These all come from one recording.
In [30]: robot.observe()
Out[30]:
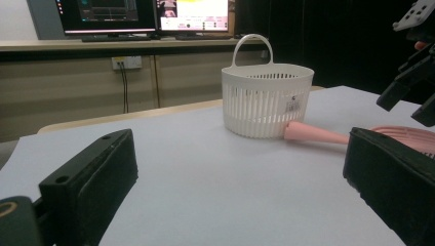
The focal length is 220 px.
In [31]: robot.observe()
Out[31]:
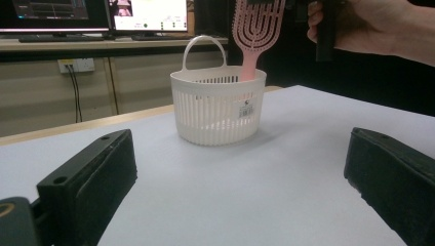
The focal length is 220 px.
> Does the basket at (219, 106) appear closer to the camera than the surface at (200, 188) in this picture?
nope
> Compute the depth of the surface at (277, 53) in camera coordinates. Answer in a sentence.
I'd say 1442 mm.
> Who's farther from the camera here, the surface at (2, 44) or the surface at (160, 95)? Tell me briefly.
Probably the surface at (160, 95).
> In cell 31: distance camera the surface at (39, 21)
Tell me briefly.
About 1362 mm.
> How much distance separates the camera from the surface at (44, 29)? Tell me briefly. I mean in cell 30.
2131 mm or so.
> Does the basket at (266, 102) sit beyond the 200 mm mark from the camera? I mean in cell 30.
yep
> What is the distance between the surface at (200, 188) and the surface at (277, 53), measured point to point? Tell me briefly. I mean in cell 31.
Estimated: 1361 mm.
